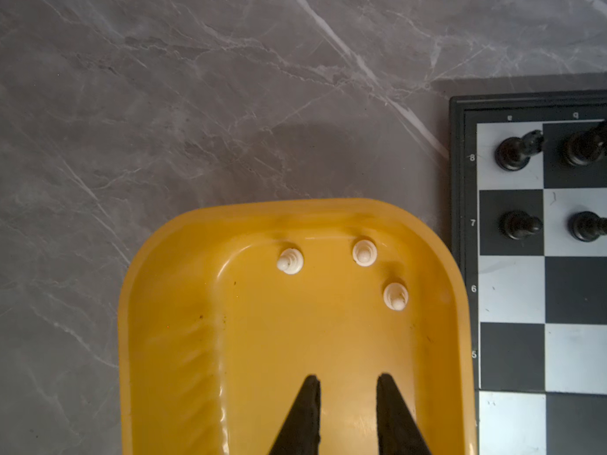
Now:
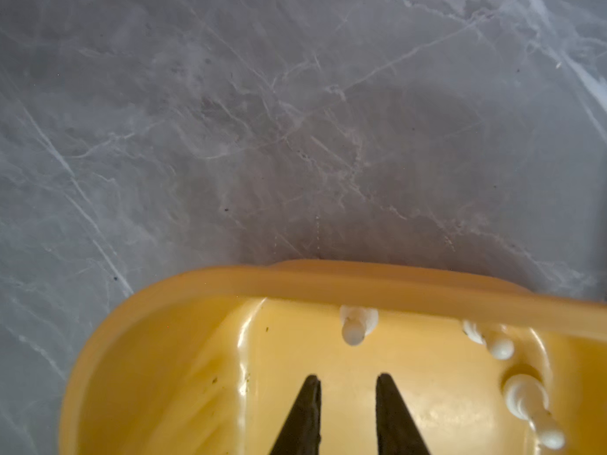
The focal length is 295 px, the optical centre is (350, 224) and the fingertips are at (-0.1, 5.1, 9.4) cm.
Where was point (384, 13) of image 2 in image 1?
[290, 84]
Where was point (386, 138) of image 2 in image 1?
[298, 153]
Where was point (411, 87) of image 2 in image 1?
[309, 123]
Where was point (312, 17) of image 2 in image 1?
[248, 90]
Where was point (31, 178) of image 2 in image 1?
[67, 206]
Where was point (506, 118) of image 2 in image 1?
[363, 135]
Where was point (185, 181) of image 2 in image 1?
[175, 195]
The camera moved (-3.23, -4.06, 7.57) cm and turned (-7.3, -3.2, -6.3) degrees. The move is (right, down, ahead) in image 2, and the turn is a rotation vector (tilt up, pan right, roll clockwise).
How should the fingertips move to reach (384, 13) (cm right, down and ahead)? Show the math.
Match in image 1: (290, 84)
Lens distortion: small
With the camera's turn undone = (290, 84) rotated by (7.3, 3.2, 6.3) degrees = (322, 31)
Parallax in x = 322 − 384 = -62 px
Pixels from centre = 322 − 350 = -28 px
Depth = (focal length × move right − pixels from centre × move ahead) ÷ parallax = (295 × (-3.23) − (-28) × 7.57) ÷ (-62) = (-952.85 − (-211.96)) ÷ (-62) = -740.89 ÷ (-62) = 11.9 cm
Right of the camera ≈ 1.4 cm
Down from the camera ≈ -7.9 cm
Offset = (right, down, depth) − fingertips = (1.4, -7.9, 11.9) − (-0.1, 5.1, 9.4) = (1.5, -13.0, 2.5) cm
Is that point where the fingertips would close? no
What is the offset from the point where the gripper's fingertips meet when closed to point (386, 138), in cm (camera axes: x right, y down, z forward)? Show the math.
Match in image 1: (298, 153)
Lens distortion: small
With the camera's turn undone = (298, 153) rotated by (7.3, 3.2, 6.3) degrees = (324, 108)
Parallax in x = 324 − 386 = -62 px
Pixels from centre = 324 − 350 = -26 px
Depth = (focal length × move right − pixels from centre × move ahead) ÷ parallax = (295 × (-3.23) − (-26) × 7.57) ÷ (-62) = (-952.85 − (-196.82)) ÷ (-62) = -756.03 ÷ (-62) = 12.2 cm
Right of the camera ≈ 1.5 cm
Down from the camera ≈ -3.3 cm
Offset = (right, down, depth) − fingertips = (1.5, -3.3, 12.2) − (-0.1, 5.1, 9.4) = (1.6, -8.4, 2.8) cm
Is that point where the fingertips would close? no
